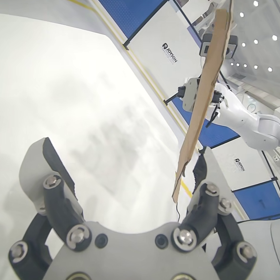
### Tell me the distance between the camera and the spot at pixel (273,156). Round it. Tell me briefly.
About 4.0 metres from the camera.

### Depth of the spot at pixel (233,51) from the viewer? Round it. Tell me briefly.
That's 0.3 metres.

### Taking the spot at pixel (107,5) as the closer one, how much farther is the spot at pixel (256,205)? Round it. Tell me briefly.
The spot at pixel (256,205) is farther by 0.8 metres.

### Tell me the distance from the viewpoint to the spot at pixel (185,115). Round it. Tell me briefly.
Approximately 3.1 metres.

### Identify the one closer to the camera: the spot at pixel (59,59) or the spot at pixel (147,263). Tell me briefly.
The spot at pixel (147,263) is closer to the camera.

